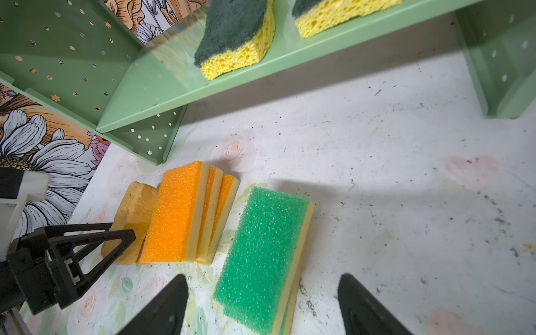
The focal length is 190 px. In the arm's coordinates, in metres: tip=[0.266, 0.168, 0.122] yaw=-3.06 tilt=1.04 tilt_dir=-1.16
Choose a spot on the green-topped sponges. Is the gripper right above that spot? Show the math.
Green-topped sponges: at (261, 255)
Where the gripper would land: (316, 283)
Error right in the image ≈ -0.039 m
Error up in the image ≈ 0.023 m
Image right, in the arm's axes = (cos(yaw), sin(yaw)) = (cos(-3.06), sin(-3.06)) = (-0.997, -0.082)
Image up, in the arm's axes = (-sin(yaw), cos(yaw)) = (0.082, -0.997)
Move = error right × image right + error up × image up = -0.039 × (-0.997, -0.082) + 0.023 × (0.082, -0.997) = (0.041, -0.020) m
Goal = tip + move = (0.266, 0.168) + (0.041, -0.020) = (0.307, 0.148) m
Distance to move = √(0.041² + (-0.020)²) = 0.046 m
Lined up (within 0.02 m)? 0.046 ≥ 0.02, so no
